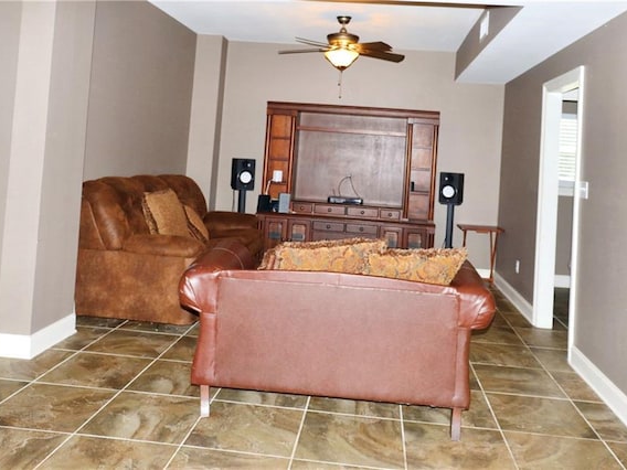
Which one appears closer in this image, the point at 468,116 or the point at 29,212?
the point at 29,212

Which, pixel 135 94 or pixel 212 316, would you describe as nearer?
pixel 212 316

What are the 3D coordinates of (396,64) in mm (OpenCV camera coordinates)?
(1029, -2102, 6564)

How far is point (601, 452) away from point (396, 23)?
4486 millimetres

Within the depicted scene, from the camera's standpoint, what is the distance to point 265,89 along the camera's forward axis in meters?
6.73

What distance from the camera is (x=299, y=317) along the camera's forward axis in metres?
2.40

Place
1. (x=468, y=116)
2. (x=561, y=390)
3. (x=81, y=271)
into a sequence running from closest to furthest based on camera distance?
(x=561, y=390), (x=81, y=271), (x=468, y=116)

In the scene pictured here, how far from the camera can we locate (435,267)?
2427 mm

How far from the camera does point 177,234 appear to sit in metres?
4.42

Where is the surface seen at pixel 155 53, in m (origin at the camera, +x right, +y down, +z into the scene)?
(-1.56, -1.79, 5.31)

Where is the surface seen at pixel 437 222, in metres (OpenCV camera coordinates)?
(1.56, -0.16, 6.69)

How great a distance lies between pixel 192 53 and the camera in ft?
20.8

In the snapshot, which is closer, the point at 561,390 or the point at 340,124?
the point at 561,390

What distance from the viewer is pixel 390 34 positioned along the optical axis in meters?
5.94

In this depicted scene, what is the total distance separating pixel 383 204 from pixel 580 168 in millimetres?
3289

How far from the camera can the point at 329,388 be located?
2.43 metres

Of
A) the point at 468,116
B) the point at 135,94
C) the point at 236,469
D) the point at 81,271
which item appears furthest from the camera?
the point at 468,116

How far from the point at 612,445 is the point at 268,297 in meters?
1.74

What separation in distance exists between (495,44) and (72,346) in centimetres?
397

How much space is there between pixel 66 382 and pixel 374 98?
4959mm

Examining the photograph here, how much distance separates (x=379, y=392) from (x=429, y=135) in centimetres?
458

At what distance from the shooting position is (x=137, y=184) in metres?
4.48

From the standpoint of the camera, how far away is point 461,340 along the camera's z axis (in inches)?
92.2
